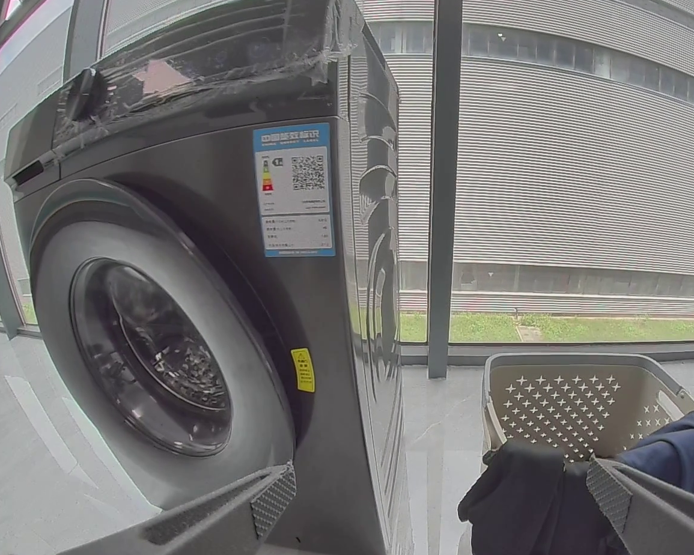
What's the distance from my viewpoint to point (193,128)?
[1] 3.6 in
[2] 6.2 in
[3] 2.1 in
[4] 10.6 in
4
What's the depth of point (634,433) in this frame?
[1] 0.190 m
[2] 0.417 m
2
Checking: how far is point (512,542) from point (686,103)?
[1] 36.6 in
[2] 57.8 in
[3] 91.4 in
2
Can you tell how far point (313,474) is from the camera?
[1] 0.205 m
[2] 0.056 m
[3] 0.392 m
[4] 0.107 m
3
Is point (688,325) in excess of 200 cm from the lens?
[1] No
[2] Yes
1
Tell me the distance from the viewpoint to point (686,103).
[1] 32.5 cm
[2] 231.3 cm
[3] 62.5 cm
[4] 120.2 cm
3
